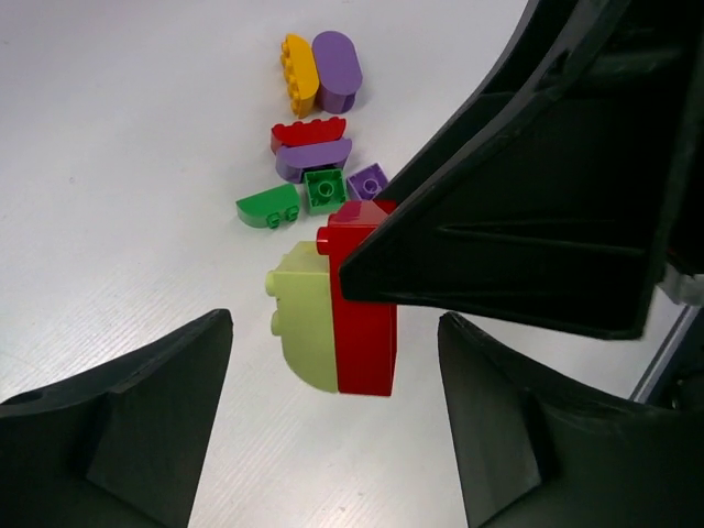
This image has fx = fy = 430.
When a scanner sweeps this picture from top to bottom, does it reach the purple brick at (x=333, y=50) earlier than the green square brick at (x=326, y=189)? yes
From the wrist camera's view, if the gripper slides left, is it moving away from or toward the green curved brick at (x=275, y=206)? toward
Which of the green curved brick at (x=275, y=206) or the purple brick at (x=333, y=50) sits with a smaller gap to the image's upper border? the purple brick
